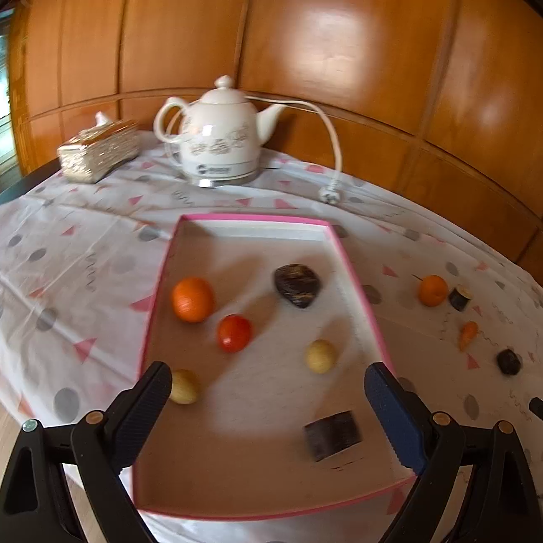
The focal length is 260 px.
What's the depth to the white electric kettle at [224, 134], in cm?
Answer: 34.8 cm.
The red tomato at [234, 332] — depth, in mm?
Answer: 195 mm.
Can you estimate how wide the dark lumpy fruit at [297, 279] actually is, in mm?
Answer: 46 mm.
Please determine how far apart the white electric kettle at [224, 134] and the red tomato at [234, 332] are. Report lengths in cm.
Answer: 32.2 cm.
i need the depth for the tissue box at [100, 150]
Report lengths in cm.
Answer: 38.4 cm.
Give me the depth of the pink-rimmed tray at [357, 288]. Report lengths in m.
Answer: 0.240 m.
